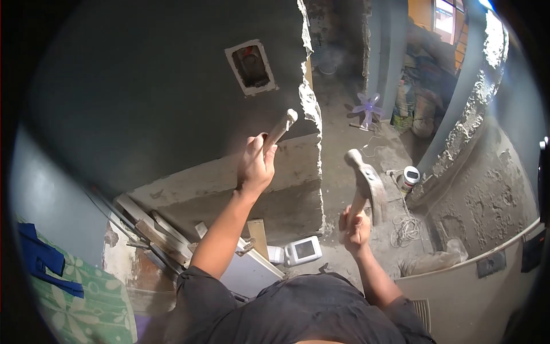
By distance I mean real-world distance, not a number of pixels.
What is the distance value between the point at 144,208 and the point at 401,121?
2.768m

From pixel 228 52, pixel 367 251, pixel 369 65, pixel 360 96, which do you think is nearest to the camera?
pixel 228 52

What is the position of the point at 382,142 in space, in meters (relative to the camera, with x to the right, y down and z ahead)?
(1.199, -0.483, 1.868)

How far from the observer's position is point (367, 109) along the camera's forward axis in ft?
5.937

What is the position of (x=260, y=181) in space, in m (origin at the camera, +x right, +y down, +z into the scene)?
(-0.050, -0.002, 0.377)

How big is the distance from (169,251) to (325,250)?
1.242 metres

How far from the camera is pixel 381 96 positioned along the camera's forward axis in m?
1.664

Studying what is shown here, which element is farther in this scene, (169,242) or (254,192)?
(169,242)

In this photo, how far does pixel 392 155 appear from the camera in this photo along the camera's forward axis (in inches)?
67.67

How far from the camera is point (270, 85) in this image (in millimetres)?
310

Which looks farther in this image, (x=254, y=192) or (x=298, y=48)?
(x=254, y=192)

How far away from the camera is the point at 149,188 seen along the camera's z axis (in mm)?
570

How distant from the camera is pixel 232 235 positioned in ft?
1.230

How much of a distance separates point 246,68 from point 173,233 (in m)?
0.937

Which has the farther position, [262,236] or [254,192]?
[262,236]

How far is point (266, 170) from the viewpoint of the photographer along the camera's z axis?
38.1cm

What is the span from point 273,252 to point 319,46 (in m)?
3.383

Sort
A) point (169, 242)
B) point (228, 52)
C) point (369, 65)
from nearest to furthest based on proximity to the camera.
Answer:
point (228, 52) < point (169, 242) < point (369, 65)

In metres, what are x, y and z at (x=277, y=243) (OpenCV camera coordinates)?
(-0.060, 0.545, 1.507)

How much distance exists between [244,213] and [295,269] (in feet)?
4.138

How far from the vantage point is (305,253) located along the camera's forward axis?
1347 mm

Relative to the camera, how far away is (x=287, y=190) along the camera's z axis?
2.276ft

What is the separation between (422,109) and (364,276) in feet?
7.450
